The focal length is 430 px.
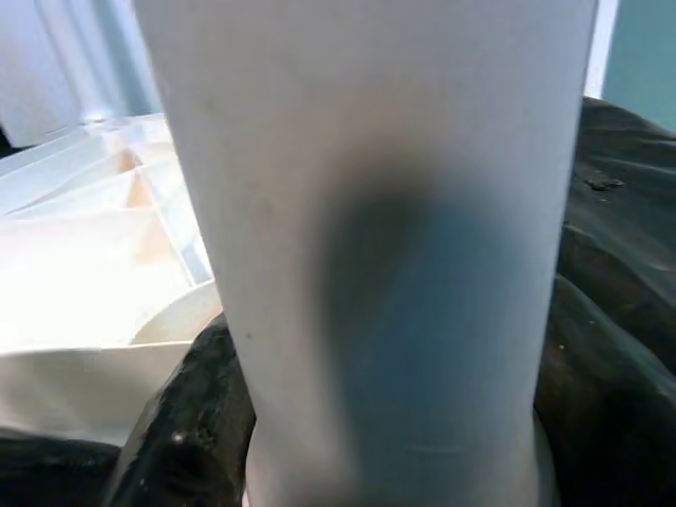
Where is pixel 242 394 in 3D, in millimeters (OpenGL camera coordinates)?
(-14, -21, -62)

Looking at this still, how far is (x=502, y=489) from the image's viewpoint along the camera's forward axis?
60 mm

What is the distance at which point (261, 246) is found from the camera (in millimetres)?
54

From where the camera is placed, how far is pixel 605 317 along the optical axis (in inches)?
2.48

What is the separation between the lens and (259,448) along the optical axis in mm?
65

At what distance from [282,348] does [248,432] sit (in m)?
0.02

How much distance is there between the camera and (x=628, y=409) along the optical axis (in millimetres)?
54

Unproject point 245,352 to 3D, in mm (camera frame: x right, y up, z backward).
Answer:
(-13, -15, -61)

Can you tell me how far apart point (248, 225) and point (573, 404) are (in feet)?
0.17

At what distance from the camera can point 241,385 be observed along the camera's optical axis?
6.3 cm

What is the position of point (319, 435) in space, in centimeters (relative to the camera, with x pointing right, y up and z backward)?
(-0.3, -2.6, -5.9)

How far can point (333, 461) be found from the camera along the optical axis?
0.06m

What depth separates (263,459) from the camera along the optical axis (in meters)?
0.07

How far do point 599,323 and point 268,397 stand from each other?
49 millimetres

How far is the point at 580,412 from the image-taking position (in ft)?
0.19

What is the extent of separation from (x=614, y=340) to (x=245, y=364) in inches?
2.04

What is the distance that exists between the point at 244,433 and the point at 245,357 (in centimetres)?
1.1
